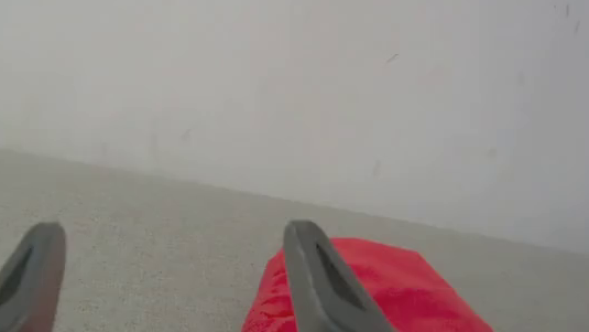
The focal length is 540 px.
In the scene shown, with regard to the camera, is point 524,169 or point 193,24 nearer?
point 193,24

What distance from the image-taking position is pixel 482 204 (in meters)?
0.723

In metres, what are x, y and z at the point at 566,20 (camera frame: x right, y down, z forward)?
(0.283, -0.154, 0.626)

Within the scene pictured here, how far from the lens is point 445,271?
43.8 centimetres

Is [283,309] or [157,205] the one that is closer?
[283,309]

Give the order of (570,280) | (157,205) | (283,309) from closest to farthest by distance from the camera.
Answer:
1. (283,309)
2. (157,205)
3. (570,280)

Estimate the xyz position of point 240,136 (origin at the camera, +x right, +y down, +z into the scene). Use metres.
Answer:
(-0.064, -0.034, 0.631)

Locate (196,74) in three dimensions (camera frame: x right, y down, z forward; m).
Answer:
(-0.109, -0.100, 0.589)

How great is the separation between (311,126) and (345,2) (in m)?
0.141

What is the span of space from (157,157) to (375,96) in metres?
0.259

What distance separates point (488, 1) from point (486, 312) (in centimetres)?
34.9

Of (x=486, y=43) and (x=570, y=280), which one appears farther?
(x=486, y=43)

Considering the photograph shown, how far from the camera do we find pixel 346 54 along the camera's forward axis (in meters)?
0.606

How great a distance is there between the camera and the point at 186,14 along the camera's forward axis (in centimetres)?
55.9

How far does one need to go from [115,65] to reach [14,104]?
126 millimetres

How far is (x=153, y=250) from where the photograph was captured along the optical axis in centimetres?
35.3

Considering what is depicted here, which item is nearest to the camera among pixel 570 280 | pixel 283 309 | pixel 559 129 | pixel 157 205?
pixel 283 309

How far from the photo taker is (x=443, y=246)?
1.600ft

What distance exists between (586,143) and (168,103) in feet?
1.615

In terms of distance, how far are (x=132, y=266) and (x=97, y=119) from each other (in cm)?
31.3

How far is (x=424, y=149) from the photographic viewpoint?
0.675 meters

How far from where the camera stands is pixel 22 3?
525 millimetres

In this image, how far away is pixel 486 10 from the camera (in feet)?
1.993
